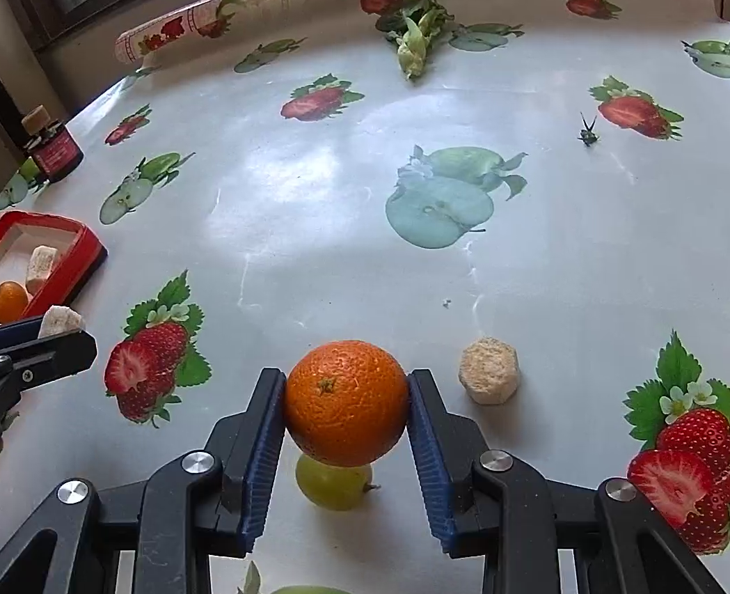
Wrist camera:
What depth does the camera see the spot at pixel x=293, y=113 at? 13.4 in.
Camera-wise, the orange near x=346, y=402 or the spot at pixel x=132, y=413, which is closer? The orange near x=346, y=402.
Find the depth of the spot at pixel x=485, y=189. 9.3 in.
For this image, determine the depth of the spot at pixel x=461, y=581. 4.9 in.
Which is further into the scene, the spot at pixel x=520, y=58 or the spot at pixel x=493, y=175? The spot at pixel x=520, y=58.
From where this photo was taken, how far away is the spot at pixel x=5, y=69? 46.1 in.
